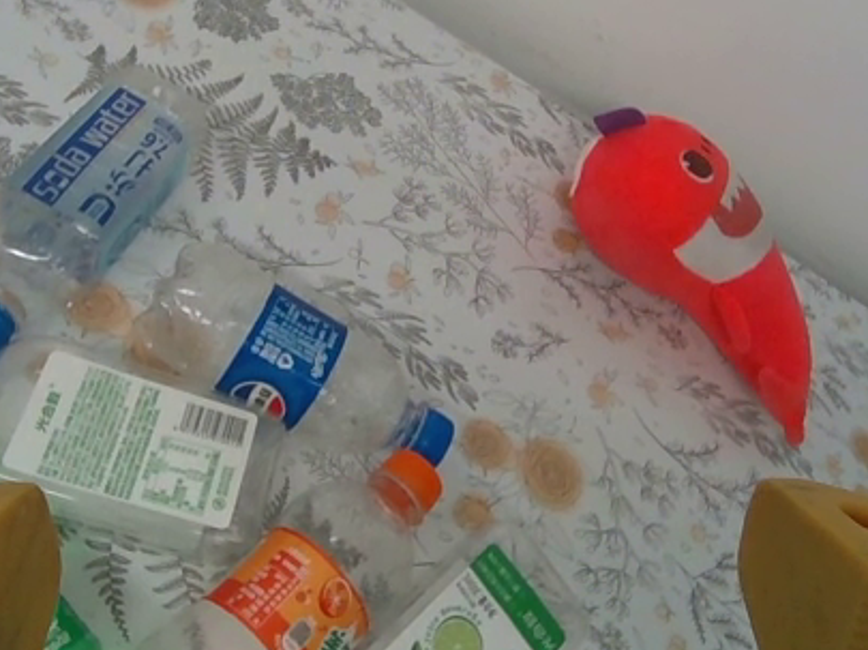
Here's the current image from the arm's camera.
Looking at this image, would you say the orange-labelled bottle sits within 57 centimeters of the gripper's fingertips in a direct line?
1. No
2. Yes
Answer:
2
in the photo, does the orange-labelled bottle have to go down or up to get to the fish plush?
1. up
2. down
Answer:
1
If the orange-labelled bottle stays put, does the fish plush need a nudge closer to the camera or farther from the camera to meet it?
1. closer
2. farther
Answer:
1
Is the end effector positioned to the left of the fish plush?
1. No
2. Yes
Answer:
2
